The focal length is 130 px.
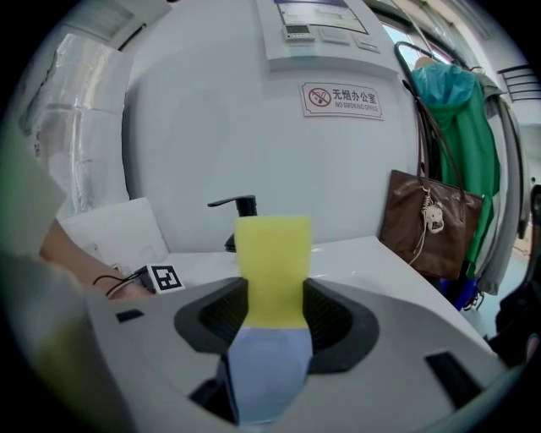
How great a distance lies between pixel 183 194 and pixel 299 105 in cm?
44.5

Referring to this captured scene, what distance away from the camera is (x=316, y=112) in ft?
0.928

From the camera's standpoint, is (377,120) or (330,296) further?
(377,120)

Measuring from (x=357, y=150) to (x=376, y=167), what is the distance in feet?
0.255

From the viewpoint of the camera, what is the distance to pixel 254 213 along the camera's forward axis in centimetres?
25.9

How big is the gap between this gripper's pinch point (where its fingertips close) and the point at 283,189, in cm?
27.3

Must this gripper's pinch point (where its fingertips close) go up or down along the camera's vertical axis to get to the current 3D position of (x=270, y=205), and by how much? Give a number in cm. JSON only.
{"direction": "up", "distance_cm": 8.1}

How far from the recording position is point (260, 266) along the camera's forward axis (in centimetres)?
10.0

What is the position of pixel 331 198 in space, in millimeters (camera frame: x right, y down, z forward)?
(161, -49, 340)

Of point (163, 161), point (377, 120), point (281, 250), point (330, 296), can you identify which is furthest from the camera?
point (163, 161)

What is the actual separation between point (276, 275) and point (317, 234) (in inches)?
11.68

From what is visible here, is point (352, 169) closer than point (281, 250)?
No

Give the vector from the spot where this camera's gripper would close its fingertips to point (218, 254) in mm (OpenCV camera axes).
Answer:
(-167, 69, 261)

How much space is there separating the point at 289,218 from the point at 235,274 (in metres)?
0.262

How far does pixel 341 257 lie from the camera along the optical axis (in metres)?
0.292

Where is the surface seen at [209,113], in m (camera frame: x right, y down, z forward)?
(-0.196, -0.306, 0.297)

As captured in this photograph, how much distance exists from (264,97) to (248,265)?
412 millimetres

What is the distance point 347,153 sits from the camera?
1.000 ft

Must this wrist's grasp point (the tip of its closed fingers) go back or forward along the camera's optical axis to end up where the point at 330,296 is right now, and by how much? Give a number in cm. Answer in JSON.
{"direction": "back", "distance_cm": 3.9}

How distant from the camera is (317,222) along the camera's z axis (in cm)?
36.1

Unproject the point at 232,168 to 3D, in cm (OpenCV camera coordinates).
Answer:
(-11.9, -13.4, 34.0)

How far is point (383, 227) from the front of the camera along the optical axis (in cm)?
32.7

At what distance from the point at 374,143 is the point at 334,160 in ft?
0.464

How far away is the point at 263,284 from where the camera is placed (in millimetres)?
99

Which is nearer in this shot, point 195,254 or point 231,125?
point 231,125

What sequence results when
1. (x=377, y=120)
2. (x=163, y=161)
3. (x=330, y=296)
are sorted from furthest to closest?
1. (x=163, y=161)
2. (x=377, y=120)
3. (x=330, y=296)

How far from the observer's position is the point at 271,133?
308mm
